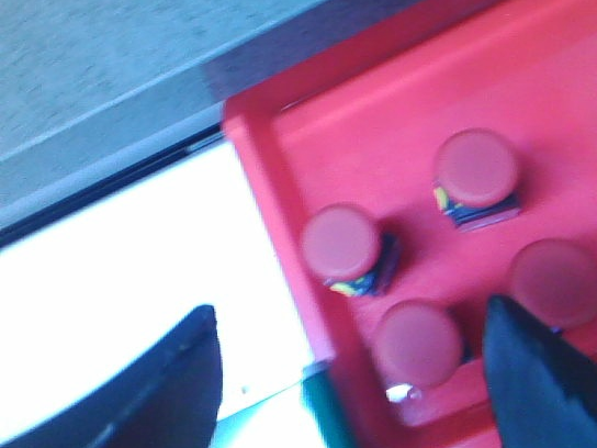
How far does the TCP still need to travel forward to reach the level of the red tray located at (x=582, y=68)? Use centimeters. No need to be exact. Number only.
24
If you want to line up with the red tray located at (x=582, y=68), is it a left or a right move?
right
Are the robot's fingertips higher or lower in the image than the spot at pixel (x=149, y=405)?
higher
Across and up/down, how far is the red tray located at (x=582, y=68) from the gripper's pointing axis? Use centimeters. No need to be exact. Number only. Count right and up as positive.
[14, 3]
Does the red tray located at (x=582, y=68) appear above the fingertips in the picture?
yes
